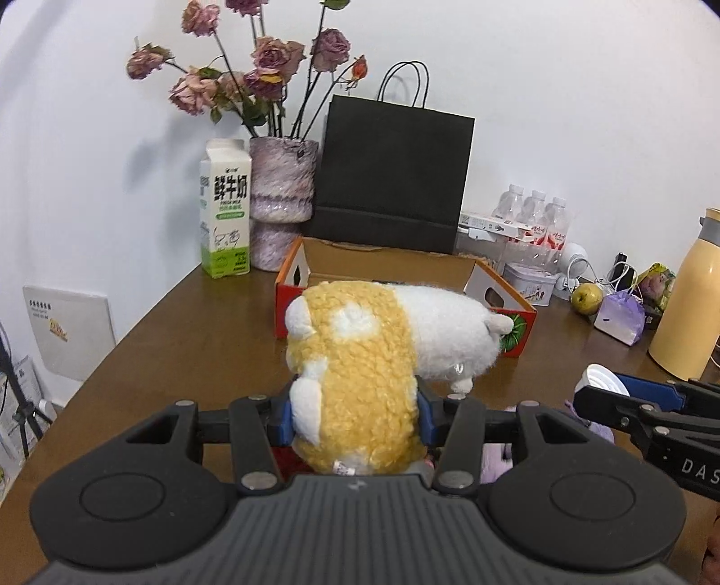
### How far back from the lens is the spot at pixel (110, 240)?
65.4cm.

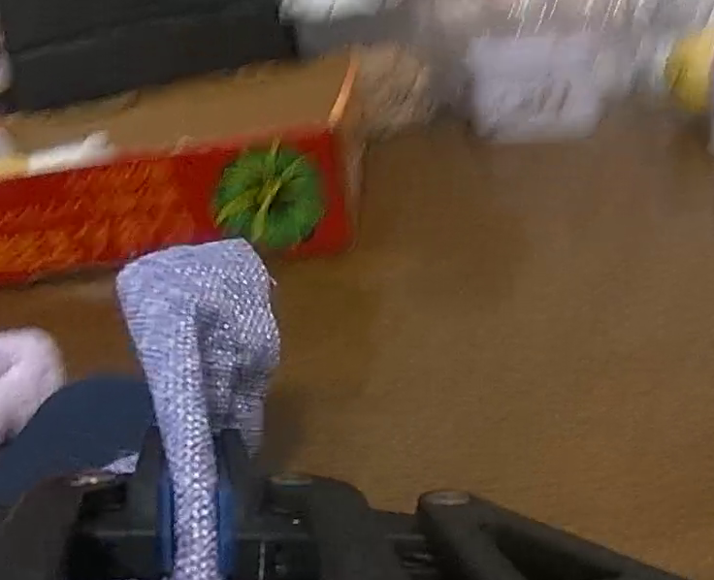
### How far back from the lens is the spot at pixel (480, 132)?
54.4cm.

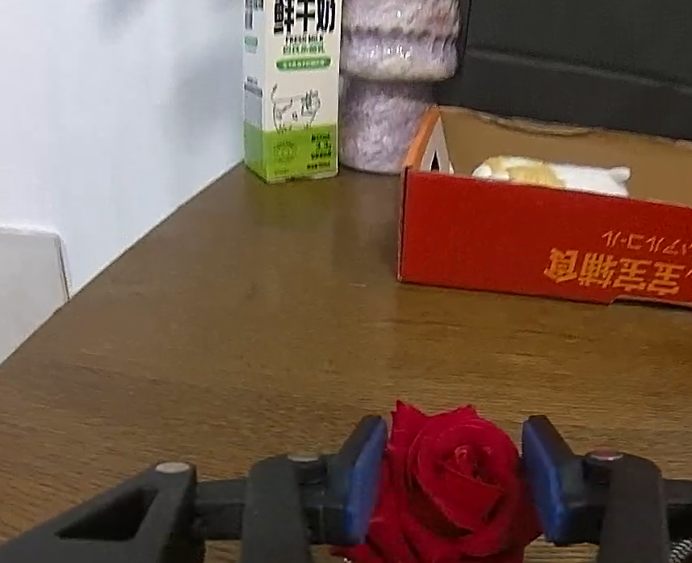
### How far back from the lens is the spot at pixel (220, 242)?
41.5cm.

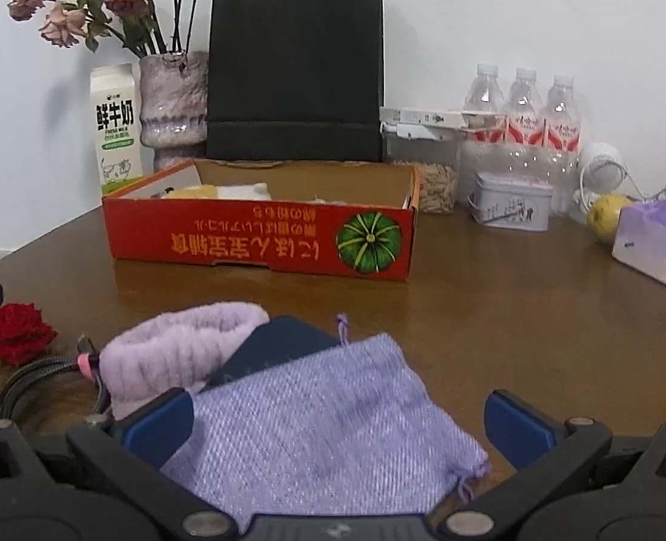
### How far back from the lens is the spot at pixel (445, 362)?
29.2cm.

